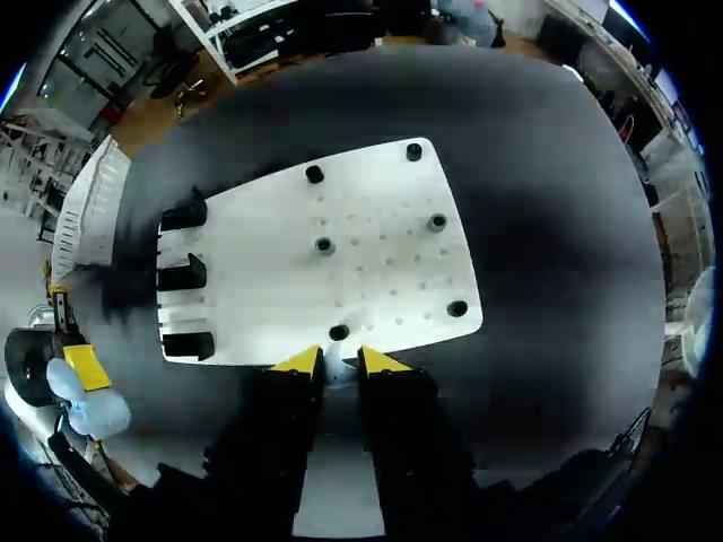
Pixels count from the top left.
> Tell me the distance from the viewpoint to the spot at pixel column 234, row 234. Reply in plain English.
Measured from the camera, the spot at pixel column 234, row 234 is 189 mm away.
> Tell me the distance from the viewpoint to the spot at pixel column 149, row 188. Reply in plain English.
Measured from the camera, the spot at pixel column 149, row 188 is 246 mm away.
> Tell me the distance from the viewpoint to the spot at pixel column 197, row 123. Reply in plain English.
Measured from the camera, the spot at pixel column 197, row 123 is 250 mm away.
> Tell me the distance from the viewpoint to the spot at pixel column 180, row 318. Reply in plain English.
Measured from the camera, the spot at pixel column 180, row 318 is 187 mm away.
> Tell me the distance from the viewpoint to the spot at pixel column 450, row 393. Reply in plain English.
Measured from the camera, the spot at pixel column 450, row 393 is 145 mm away.
> Tell me the distance from the viewpoint to the spot at pixel column 164, row 146. Reply in plain English.
Measured from the camera, the spot at pixel column 164, row 146 is 260 mm away.
